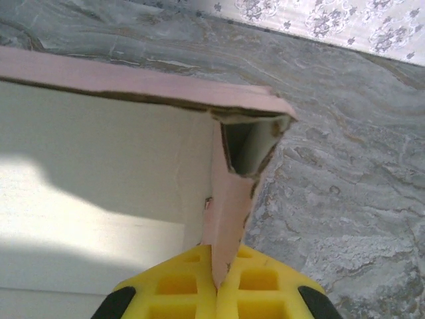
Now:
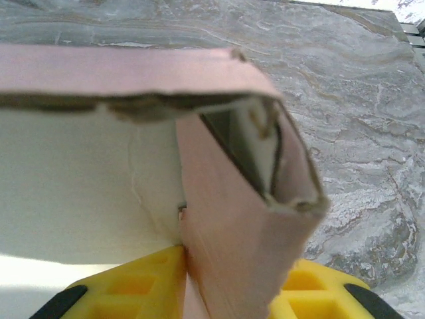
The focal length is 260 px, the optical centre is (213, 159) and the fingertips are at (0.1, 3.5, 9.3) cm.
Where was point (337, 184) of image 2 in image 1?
[353, 226]
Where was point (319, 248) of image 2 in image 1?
[328, 287]
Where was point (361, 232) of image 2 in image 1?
[373, 278]
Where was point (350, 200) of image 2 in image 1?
[365, 244]
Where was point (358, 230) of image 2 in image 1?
[370, 277]
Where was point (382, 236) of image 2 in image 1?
[395, 287]
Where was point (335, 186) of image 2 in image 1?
[351, 227]
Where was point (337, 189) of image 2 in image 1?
[353, 230]
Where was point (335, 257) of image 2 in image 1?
[344, 299]
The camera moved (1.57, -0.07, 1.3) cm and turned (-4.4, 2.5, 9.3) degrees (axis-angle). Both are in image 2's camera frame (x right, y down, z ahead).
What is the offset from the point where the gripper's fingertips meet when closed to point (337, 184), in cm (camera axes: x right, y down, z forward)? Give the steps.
Same point in image 1: (353, 226)
Lens distortion: small
With the camera's turn undone = (353, 226) rotated by (4.4, -2.5, -9.3) degrees = (344, 182)
Shift in x = 344 - 337 = 7 px, too small to triangulate
Depth ≈ 29.6 cm
Right of the camera = (x - centre x) * depth / focal length = (337 - 213) * 29.6 / 260 = 14.1 cm
Down from the camera = (y - centre y) * depth / focal length = (184 - 159) * 29.6 / 260 = 2.8 cm
Offset = (right, down, depth) - fingertips = (14.1, 2.8, 29.6) - (0.1, 3.5, 9.3) = (14.0, -0.7, 20.3) cm
Between the fingers? no
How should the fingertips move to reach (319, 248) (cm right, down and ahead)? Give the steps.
Same point in image 1: (328, 287)
Lens distortion: small
With the camera's turn undone = (328, 287) rotated by (4.4, -2.5, -9.3) degrees = (328, 243)
Shift in x = 328 - 319 = 9 px, too small to triangulate
Depth ≈ 26.3 cm
Right of the camera = (x - centre x) * depth / focal length = (319 - 213) * 26.3 / 260 = 10.7 cm
Down from the camera = (y - centre y) * depth / focal length = (248 - 159) * 26.3 / 260 = 9.0 cm
Offset = (right, down, depth) - fingertips = (10.7, 9.0, 26.3) - (0.1, 3.5, 9.3) = (10.6, 5.5, 17.0) cm
Between the fingers? no
